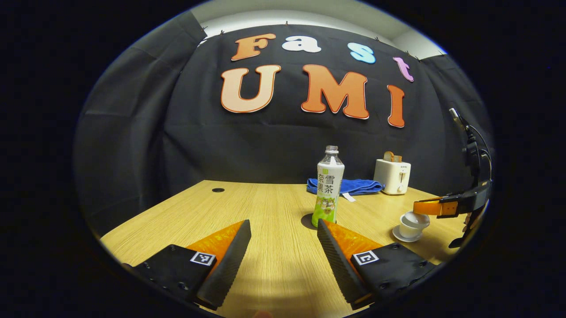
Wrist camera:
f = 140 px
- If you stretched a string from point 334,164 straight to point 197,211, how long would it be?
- 414 millimeters
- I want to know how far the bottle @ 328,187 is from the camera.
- 295 millimeters
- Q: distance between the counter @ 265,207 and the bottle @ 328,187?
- 247 millimeters
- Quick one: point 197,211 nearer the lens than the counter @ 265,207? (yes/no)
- yes
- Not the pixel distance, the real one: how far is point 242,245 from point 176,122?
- 812 millimeters
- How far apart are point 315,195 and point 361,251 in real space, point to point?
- 513 millimeters
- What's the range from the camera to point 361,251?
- 82 millimeters
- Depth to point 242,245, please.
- 117 millimeters
